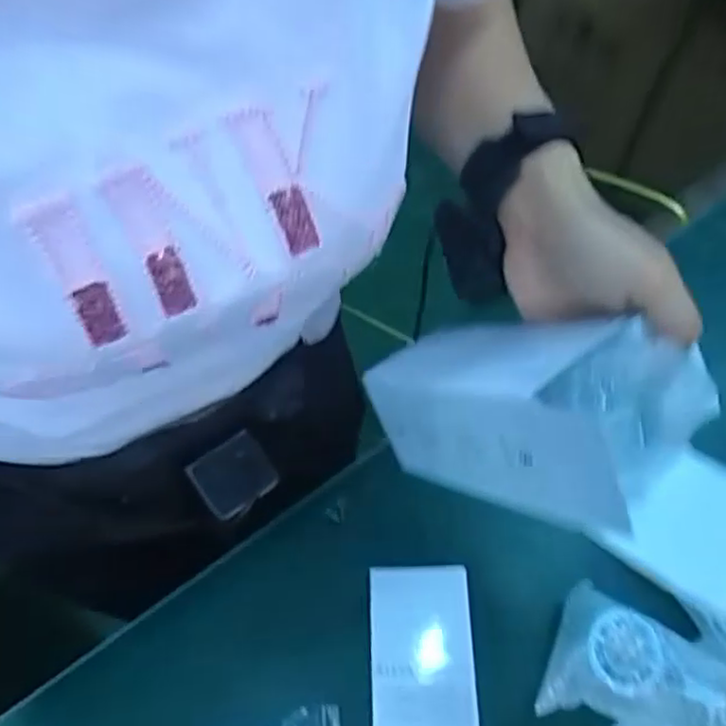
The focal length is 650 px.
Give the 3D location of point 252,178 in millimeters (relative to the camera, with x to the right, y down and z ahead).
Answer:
(-38, -63, 233)

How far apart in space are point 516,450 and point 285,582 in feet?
1.199

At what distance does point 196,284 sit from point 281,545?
42.7 centimetres

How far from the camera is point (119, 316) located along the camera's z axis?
0.737ft

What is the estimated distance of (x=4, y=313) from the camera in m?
0.206

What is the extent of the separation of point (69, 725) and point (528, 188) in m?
0.532

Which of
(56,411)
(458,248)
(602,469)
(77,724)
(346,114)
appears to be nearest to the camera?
(346,114)

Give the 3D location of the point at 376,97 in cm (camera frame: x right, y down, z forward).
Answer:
(0.5, -9.3, 23.9)

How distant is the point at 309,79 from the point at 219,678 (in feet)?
1.725

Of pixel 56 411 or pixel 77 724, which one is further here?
pixel 77 724

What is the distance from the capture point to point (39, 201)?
0.623ft

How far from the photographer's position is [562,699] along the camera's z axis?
0.457m

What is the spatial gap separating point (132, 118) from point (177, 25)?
0.097ft

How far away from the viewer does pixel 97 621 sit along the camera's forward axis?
78.1cm

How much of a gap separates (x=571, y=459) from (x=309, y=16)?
202mm

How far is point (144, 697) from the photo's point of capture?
1.806 feet

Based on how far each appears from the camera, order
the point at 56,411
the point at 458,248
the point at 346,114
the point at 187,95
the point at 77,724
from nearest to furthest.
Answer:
the point at 187,95 < the point at 346,114 < the point at 56,411 < the point at 458,248 < the point at 77,724

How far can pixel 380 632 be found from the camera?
457mm

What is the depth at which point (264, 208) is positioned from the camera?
0.781 feet

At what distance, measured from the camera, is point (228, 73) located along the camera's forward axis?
213 mm

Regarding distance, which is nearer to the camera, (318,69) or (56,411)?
(318,69)

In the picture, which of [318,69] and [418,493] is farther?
[418,493]

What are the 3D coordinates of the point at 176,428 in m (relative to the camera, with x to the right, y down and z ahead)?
(-0.112, 0.040, 0.398)
